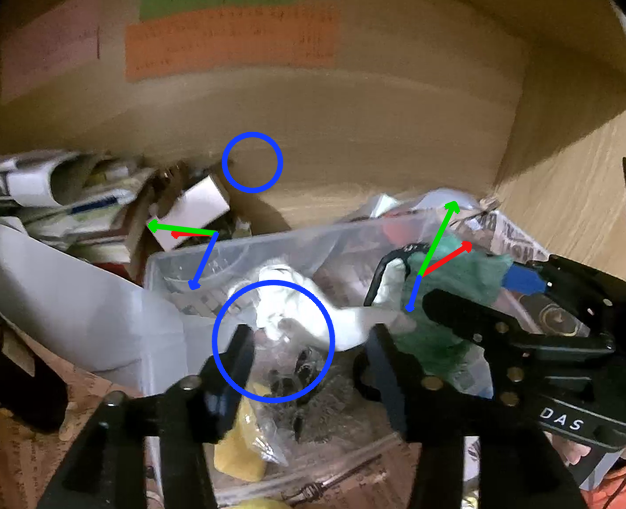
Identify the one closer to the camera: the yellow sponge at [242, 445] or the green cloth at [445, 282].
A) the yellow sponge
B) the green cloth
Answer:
A
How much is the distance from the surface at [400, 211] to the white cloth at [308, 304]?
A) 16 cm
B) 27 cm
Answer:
B
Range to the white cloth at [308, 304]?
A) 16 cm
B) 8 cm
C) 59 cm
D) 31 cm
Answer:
A
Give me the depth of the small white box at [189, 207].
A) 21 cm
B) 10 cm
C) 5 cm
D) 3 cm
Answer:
A
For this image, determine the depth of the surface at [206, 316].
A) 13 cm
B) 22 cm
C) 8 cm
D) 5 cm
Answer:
B
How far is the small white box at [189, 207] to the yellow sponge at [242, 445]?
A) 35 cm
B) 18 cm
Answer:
B
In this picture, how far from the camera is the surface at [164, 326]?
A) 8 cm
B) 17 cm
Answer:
B
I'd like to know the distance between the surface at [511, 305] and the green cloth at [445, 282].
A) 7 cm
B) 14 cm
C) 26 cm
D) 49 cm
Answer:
A
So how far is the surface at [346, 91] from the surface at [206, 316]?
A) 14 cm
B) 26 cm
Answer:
B
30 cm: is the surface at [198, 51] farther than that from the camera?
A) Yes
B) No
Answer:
B
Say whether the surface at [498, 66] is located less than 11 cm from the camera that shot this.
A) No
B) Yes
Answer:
A
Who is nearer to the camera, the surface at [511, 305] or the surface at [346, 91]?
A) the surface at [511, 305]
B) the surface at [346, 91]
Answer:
A
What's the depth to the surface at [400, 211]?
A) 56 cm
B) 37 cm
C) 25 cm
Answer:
B
